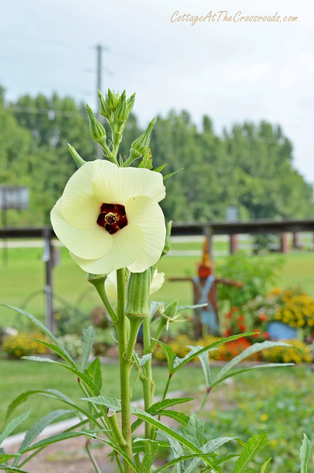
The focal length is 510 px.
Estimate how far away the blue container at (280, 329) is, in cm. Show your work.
Edge pixels: (267, 330), (296, 330)
Physical span ≈ 32.3 cm
Apparent span = 296 - 267 = 29 px
Depth = focal length × physical span / apparent span = 510 × 32.3 / 29 = 568.0 cm
